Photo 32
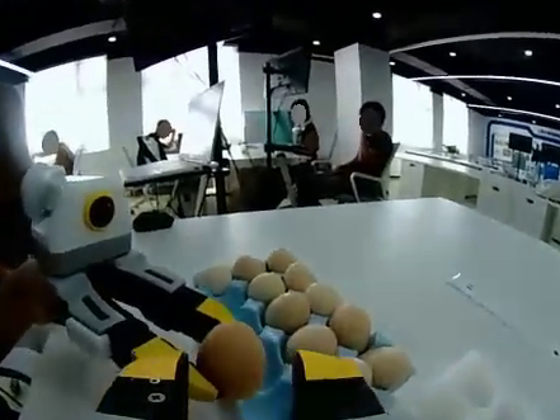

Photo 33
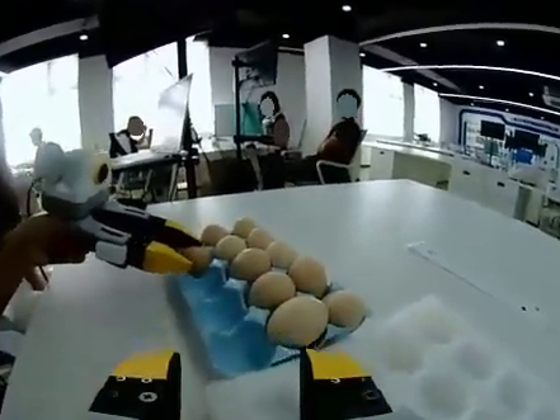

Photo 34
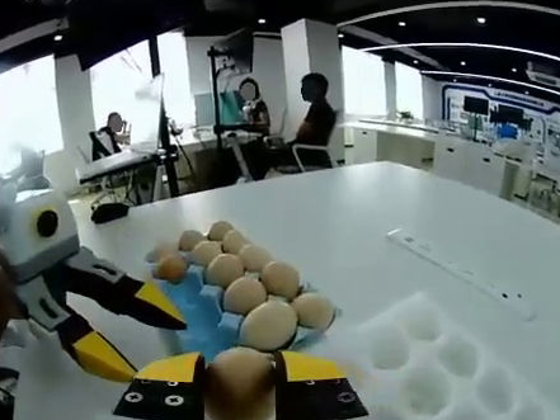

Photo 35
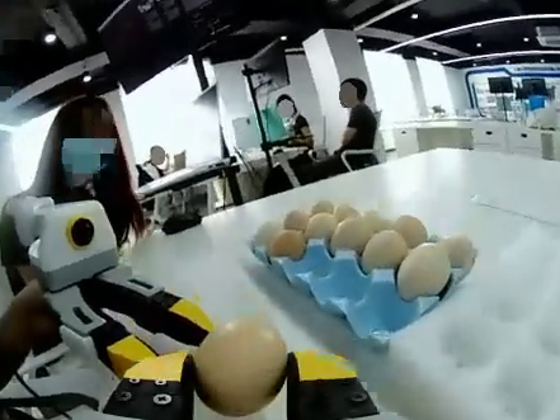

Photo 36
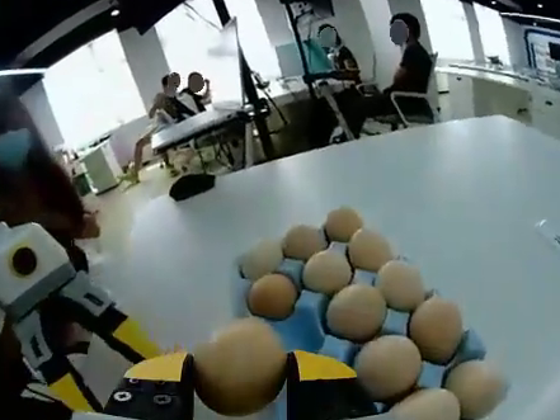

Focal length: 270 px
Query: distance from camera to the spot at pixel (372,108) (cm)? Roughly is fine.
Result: Around 196 centimetres.
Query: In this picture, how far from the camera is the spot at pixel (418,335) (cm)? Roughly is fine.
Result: Around 14 centimetres.
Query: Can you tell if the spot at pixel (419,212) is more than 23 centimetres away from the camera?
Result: Yes.
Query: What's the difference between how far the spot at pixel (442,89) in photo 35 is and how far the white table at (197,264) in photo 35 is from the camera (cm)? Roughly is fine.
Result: Around 559 centimetres.
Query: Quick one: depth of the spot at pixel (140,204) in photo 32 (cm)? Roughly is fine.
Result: Around 331 centimetres.
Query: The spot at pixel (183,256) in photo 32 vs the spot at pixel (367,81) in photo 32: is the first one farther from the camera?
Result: No.
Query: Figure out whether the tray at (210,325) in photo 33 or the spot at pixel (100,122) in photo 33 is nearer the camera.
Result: The tray at (210,325) in photo 33.
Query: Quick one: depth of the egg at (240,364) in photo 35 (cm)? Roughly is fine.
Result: Around 10 centimetres.
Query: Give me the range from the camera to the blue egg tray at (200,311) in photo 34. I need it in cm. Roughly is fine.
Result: Around 25 centimetres.
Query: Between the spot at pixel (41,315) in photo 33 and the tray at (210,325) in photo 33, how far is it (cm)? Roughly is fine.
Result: Around 23 centimetres.
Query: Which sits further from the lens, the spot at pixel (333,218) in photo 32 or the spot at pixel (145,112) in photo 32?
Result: The spot at pixel (145,112) in photo 32.
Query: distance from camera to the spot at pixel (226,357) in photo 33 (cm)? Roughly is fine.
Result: Around 18 centimetres.
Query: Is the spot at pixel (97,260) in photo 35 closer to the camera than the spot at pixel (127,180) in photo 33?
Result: Yes.
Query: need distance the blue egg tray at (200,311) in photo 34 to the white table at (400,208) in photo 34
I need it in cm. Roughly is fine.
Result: Around 50 centimetres.
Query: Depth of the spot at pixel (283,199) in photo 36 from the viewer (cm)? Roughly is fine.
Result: Around 44 centimetres.
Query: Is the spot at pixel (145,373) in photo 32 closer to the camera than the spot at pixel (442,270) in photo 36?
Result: Yes.
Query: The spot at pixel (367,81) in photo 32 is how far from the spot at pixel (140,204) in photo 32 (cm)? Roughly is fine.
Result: Around 405 centimetres.
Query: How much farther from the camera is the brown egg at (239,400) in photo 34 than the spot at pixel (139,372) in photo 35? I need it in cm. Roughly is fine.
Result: 2 centimetres.
